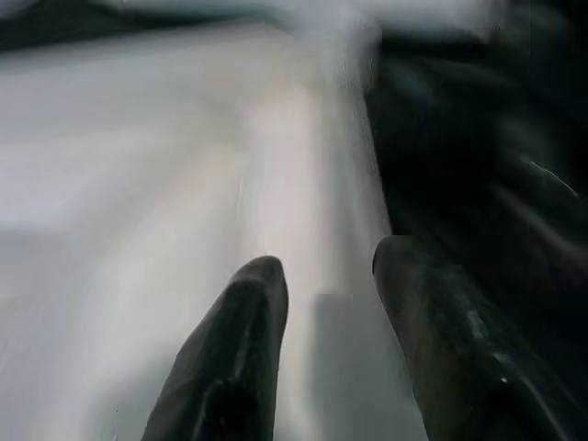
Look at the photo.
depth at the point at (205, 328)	3 inches
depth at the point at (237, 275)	3 inches
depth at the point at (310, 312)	5 inches
